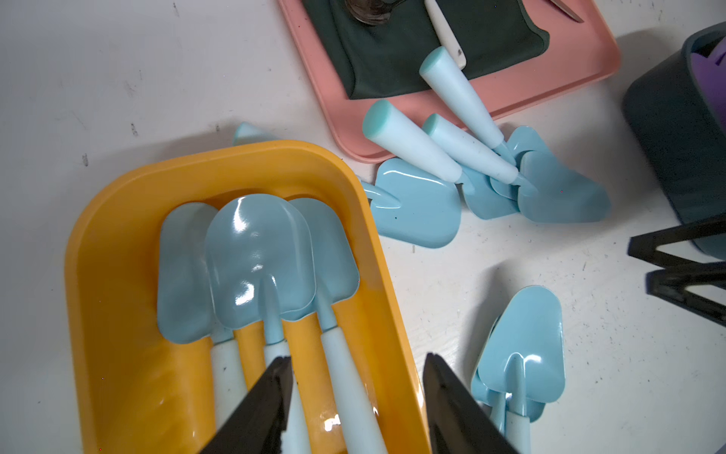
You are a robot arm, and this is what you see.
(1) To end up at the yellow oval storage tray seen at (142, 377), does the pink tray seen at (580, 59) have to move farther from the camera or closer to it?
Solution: closer
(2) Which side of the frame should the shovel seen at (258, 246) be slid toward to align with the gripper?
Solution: right
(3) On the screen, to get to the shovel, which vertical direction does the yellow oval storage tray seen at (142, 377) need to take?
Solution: up
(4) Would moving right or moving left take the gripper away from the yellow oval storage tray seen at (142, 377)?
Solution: right
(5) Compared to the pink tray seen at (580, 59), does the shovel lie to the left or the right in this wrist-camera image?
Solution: left
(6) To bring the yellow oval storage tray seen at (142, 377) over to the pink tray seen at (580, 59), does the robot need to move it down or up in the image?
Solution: up
